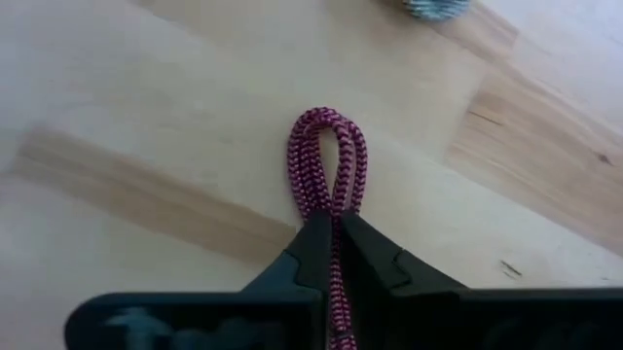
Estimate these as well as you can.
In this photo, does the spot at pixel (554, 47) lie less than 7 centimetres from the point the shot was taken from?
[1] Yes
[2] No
2
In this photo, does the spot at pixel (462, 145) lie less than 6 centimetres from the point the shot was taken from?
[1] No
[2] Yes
1
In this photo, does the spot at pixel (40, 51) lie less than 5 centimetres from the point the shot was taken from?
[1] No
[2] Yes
1
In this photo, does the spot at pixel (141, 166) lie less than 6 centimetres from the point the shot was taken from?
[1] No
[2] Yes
1
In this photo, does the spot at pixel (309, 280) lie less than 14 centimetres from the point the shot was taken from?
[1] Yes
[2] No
1
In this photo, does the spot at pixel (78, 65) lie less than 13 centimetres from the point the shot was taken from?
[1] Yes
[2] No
1
